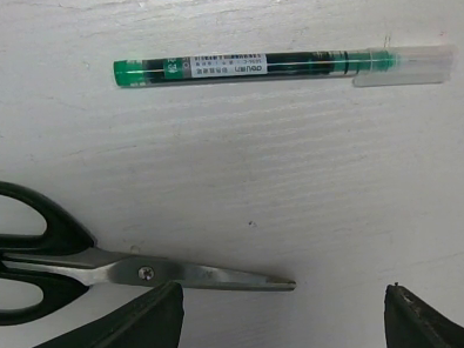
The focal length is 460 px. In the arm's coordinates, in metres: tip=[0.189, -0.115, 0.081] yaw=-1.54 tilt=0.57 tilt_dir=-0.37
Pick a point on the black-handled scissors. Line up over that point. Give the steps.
Black-handled scissors: at (60, 261)
Where the gripper would land: (249, 225)
Offset right in the picture ≈ -0.082 m
Offset up in the picture ≈ -0.008 m
Picture right, in the arm's axes = (cos(yaw), sin(yaw)) = (cos(-1.54), sin(-1.54)) = (0.031, -1.000)
Picture up, in the arm's axes = (-sin(yaw), cos(yaw)) = (1.000, 0.031)
Move = offset right · picture right + offset up · picture up = -0.082 · (0.031, -1.000) + (-0.008) · (1.000, 0.031) = (-0.011, 0.082) m
Goal = tip + move = (0.189, -0.115) + (-0.011, 0.082) = (0.178, -0.033) m
Length of the move = √((-0.011)² + 0.082²) = 0.083 m
Lined up before moving (within 0.02 m)? 0.083 ≥ 0.02, so no
